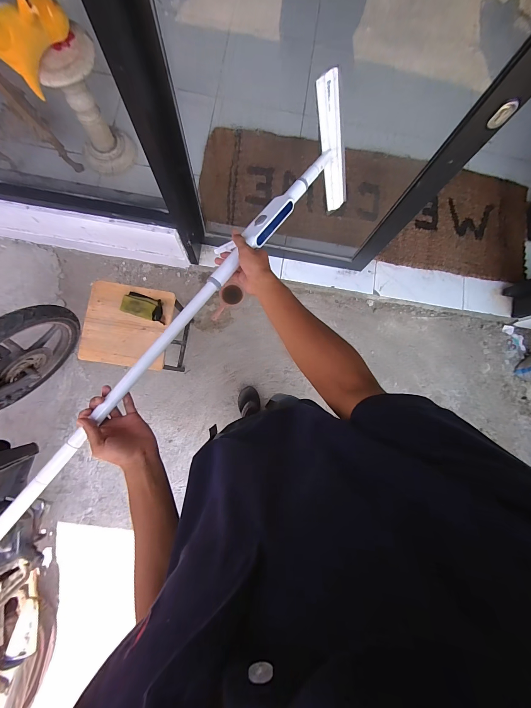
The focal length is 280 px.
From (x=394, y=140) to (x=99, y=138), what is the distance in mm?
1430

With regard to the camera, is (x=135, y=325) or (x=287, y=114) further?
(x=287, y=114)

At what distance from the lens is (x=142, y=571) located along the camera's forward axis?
16.04 inches

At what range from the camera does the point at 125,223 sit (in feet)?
3.68

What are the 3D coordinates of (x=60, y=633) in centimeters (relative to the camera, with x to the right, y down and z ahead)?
(-88.0, 120.2, 122.0)

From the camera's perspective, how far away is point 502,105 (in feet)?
2.06

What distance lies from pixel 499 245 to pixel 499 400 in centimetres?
82.7

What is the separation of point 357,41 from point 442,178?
5.420 ft

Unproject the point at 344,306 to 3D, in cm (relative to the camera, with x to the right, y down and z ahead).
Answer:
(41.8, -25.1, 150.8)

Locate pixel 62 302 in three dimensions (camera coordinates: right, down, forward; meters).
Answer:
(-1.015, -0.260, 1.419)

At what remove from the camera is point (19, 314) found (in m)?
0.97

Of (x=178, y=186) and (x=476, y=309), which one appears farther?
(x=476, y=309)

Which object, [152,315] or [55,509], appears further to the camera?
[55,509]

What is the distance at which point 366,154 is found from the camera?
4.784 feet

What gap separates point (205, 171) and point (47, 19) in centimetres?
79.7

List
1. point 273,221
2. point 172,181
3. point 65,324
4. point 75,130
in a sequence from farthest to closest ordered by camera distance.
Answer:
point 75,130 > point 65,324 > point 172,181 > point 273,221

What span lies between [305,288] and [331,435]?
1.24 meters

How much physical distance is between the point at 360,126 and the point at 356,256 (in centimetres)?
65.0

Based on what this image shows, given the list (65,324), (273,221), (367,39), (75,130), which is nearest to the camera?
(273,221)

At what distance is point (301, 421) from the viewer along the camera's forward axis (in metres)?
0.40

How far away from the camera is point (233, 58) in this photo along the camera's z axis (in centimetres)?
138.3

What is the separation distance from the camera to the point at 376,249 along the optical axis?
1.21m

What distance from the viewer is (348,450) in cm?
29.2
